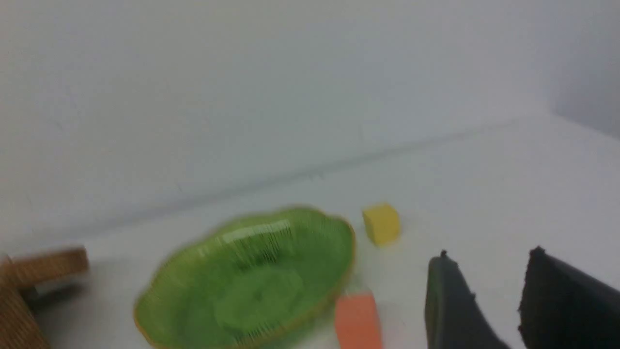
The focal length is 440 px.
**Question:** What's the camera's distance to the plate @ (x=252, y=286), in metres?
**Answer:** 0.523 metres

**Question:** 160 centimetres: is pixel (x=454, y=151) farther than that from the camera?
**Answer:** no

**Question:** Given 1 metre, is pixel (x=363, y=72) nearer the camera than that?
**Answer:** yes

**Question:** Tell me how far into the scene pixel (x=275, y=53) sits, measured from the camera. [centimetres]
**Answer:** 72.2 centimetres

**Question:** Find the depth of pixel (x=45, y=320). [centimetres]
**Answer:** 56.7 centimetres

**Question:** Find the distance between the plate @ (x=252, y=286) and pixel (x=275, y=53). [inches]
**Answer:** 15.4 inches

